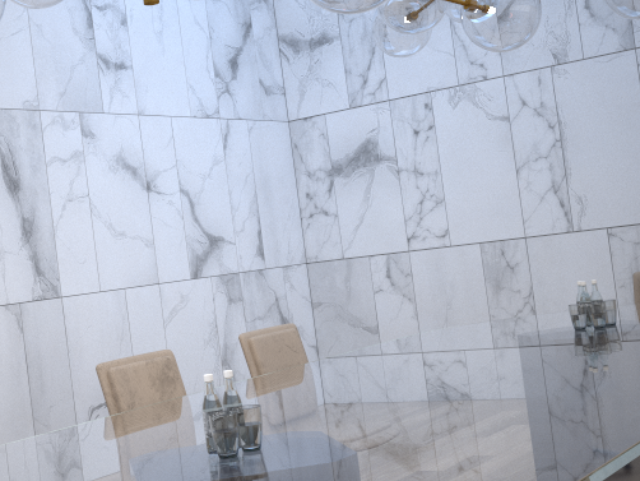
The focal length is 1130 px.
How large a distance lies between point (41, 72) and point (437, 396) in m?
4.65

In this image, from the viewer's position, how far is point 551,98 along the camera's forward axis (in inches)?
341

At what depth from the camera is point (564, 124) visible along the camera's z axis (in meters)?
8.62

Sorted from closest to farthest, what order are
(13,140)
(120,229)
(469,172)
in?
(13,140)
(120,229)
(469,172)

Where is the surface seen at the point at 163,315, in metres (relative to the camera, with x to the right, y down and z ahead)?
(-1.14, 0.55, 8.21)

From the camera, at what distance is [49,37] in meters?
7.51

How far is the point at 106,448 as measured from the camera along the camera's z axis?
132 inches

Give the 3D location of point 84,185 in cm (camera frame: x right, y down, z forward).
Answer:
(-161, -38, 765)

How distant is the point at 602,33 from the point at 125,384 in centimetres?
518

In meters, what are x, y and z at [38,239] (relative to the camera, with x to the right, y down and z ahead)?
(-1.83, -0.01, 7.23)

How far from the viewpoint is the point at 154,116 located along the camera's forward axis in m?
8.37

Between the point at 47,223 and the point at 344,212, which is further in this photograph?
the point at 344,212

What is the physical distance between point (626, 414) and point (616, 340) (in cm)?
182

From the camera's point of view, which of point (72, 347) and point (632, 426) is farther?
point (72, 347)

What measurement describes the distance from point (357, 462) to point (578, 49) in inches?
252

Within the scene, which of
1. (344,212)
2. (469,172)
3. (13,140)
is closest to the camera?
(13,140)

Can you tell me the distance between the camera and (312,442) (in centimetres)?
306

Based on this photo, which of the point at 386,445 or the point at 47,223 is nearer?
the point at 386,445

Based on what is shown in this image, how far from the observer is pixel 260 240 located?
30.7 ft

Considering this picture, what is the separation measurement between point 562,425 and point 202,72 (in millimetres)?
6466

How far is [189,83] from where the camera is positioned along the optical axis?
8770 mm

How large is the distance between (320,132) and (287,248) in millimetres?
1037

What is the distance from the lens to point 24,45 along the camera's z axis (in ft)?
24.0
